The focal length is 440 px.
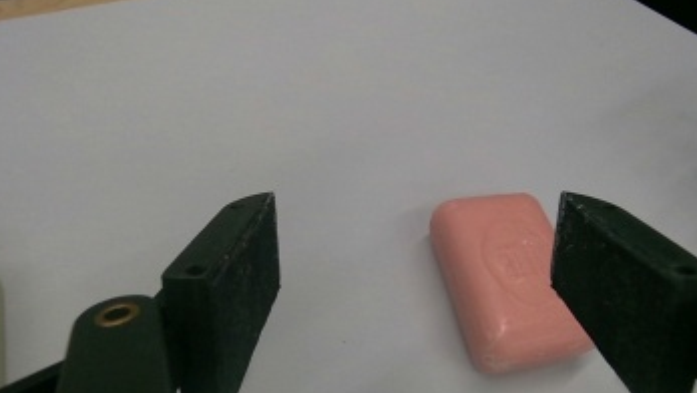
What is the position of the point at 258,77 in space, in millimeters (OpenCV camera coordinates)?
(-60, -80, 293)

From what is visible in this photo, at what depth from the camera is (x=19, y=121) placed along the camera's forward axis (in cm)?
25.1

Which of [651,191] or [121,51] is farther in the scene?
[121,51]

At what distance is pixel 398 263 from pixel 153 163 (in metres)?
0.142

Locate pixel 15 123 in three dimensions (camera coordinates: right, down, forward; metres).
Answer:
(-0.186, -0.041, 0.249)

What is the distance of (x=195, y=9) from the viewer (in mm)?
342

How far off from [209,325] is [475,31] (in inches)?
13.78

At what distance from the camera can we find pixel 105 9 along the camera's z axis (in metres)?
0.333

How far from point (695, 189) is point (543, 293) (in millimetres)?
163

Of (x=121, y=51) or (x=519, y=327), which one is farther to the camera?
(x=121, y=51)

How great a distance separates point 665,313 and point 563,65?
31.7 cm

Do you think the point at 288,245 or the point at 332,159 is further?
the point at 332,159

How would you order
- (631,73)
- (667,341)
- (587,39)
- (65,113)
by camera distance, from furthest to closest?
(587,39)
(631,73)
(65,113)
(667,341)

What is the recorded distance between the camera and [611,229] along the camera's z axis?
3.16 inches

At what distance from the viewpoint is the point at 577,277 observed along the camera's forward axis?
0.089m

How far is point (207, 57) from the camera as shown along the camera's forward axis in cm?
30.2

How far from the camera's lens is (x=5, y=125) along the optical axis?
24.8 cm

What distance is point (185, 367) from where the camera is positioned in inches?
2.81

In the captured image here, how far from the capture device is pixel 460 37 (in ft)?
1.138

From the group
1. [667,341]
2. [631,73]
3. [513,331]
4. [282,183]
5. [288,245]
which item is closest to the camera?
[667,341]

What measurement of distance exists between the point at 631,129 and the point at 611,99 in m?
0.033

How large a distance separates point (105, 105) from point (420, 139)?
0.624ft

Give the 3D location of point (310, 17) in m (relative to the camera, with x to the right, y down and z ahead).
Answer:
(-0.030, -0.143, 0.347)
